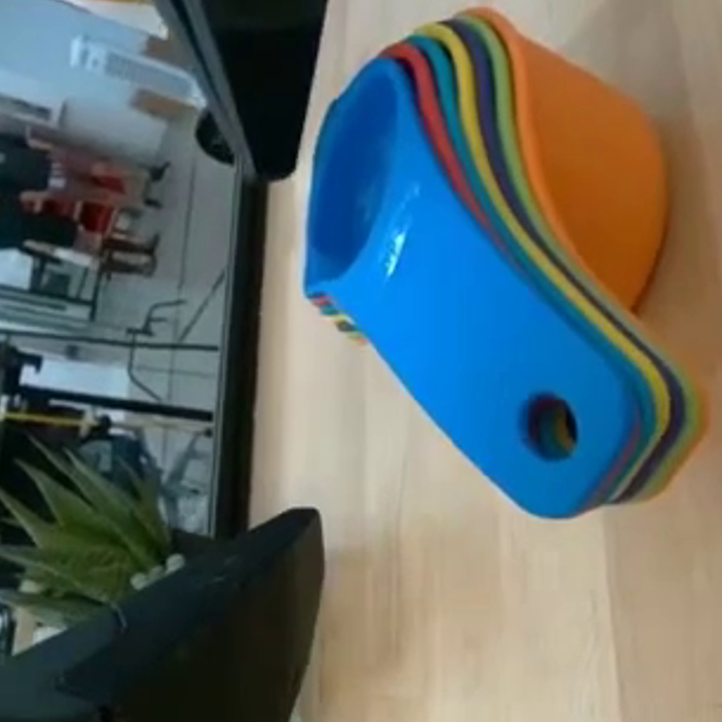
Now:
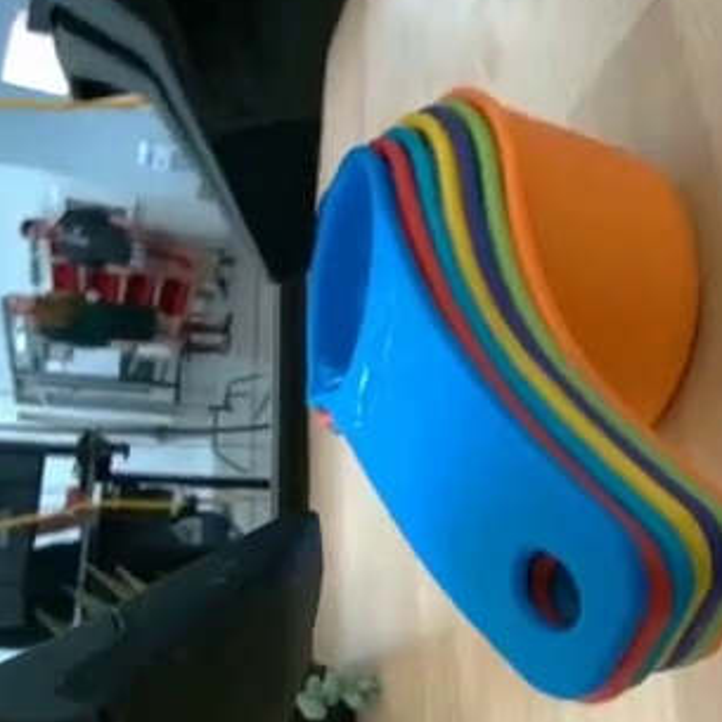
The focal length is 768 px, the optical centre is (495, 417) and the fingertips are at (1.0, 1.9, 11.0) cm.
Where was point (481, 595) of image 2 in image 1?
[487, 438]
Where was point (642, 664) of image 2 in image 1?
[607, 491]
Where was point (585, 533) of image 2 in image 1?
[587, 378]
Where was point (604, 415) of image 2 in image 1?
[594, 294]
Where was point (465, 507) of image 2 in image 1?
[478, 366]
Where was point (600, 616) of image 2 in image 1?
[592, 447]
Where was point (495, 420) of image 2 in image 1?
[512, 289]
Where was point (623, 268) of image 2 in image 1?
[608, 191]
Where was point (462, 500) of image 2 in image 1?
[476, 360]
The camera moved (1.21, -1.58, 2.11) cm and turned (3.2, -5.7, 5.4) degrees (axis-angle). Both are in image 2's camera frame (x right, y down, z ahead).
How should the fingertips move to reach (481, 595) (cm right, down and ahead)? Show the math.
Same point in image 1: (487, 438)
Lens distortion: small
Corrected for the turn = (487, 438) rotated by (-3.2, 5.7, -5.4) degrees = (568, 478)
Disparity in y = 478 − 595 = -117 px
Pixels from centre = 478 − 417 = 61 px
Depth = (focal length × move down − pixels from centre × move ahead) / disparity = (768 × (-1.58) − 61 × 2.11) / (-117) = (-1213.44 − 128.71) / (-117) = -1342.15 / (-117) = 11.5 cm
Right of the camera = (x − centre x) × depth / focal length = (481 − 495) × 11.5 / 768 = -0.2 cm
Down from the camera = (y − centre y) × depth / focal length = (595 − 417) × 11.5 / 768 = 2.7 cm
From the fingertips = (right, down, depth) − fingertips = (-0.2, 2.7, 11.5) − (1.0, 1.9, 11.0) = (-1.2, 0.8, 0.5) cm
Between the fingers? yes
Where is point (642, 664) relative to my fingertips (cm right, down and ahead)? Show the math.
Same point in image 1: (607, 491)
Lens distortion: small
Corrected for the turn = (607, 491) rotated by (-3.2, 5.7, -5.4) degrees = (696, 522)
Disparity in y = 522 − 664 = -142 px
Pixels from centre = 522 − 417 = 105 px
Depth = (focal length × move down − pixels from centre × move ahead) / disparity = (768 × (-1.58) − 105 × 2.11) / (-142) = (-1213.44 − 221.55) / (-142) = -1434.99 / (-142) = 10.1 cm
Right of the camera = (x − centre x) × depth / focal length = (642 − 495) × 10.1 / 768 = 1.9 cm
Down from the camera = (y − centre y) × depth / focal length = (664 − 417) × 10.1 / 768 = 3.2 cm
From the fingertips = (right, down, depth) − fingertips = (1.9, 3.2, 10.1) − (1.0, 1.9, 11.0) = (0.9, 1.3, -0.9) cm
Between the fingers? yes
